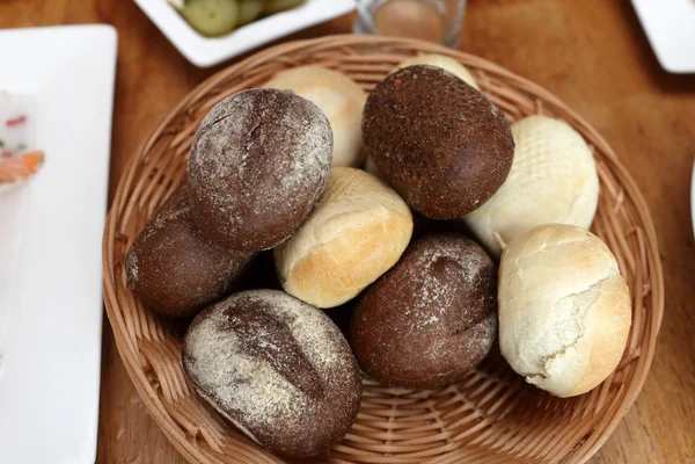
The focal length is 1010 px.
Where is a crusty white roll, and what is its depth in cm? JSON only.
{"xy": [562, 309], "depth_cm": 45.7}
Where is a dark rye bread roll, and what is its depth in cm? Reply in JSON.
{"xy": [276, 371], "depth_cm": 45.2}
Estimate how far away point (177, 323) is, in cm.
51.6
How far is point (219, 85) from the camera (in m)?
0.574
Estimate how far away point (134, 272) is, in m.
0.482
